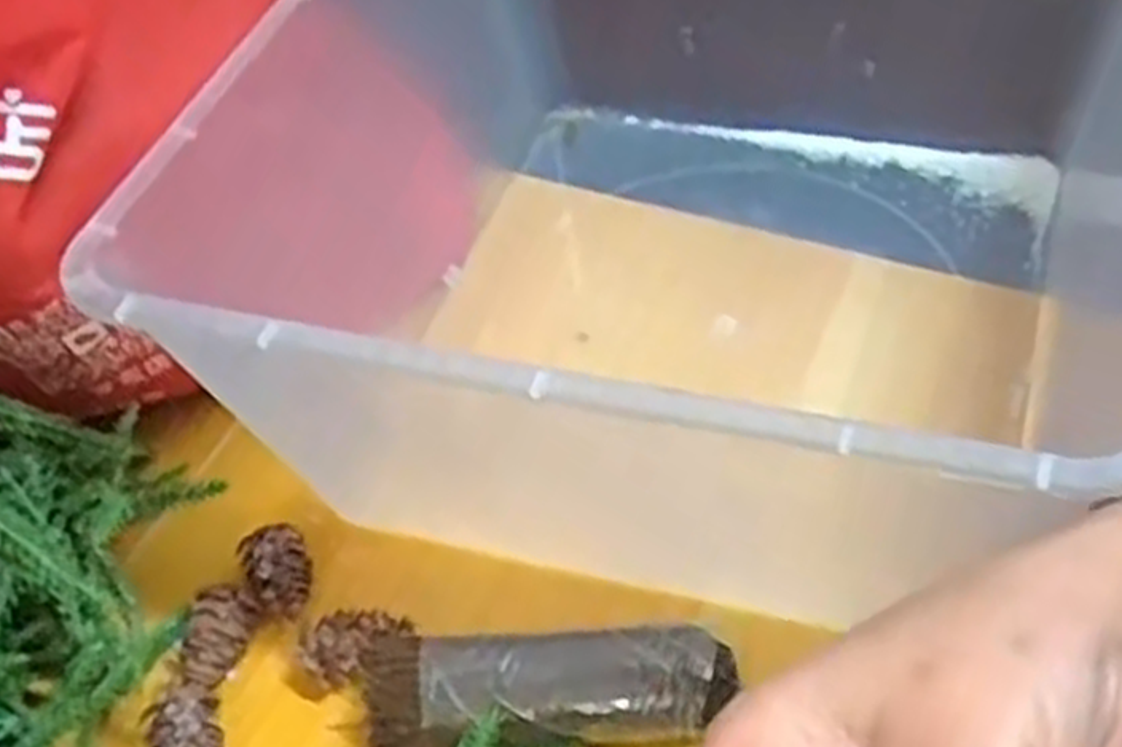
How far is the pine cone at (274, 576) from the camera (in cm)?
40.8
